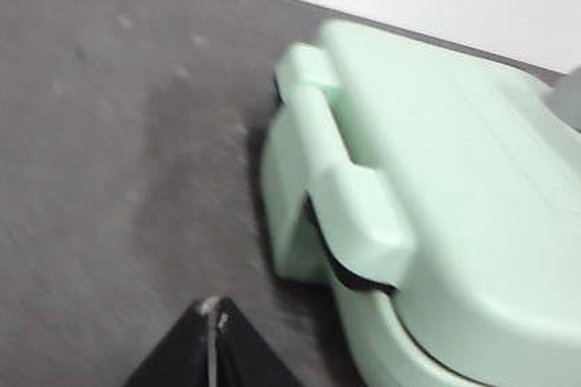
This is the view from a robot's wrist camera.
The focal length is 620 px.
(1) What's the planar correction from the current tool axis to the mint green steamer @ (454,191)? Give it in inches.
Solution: Right 3.8 inches; down 1.0 inches.
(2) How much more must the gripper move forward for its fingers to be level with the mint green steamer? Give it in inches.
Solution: 5.0 inches.
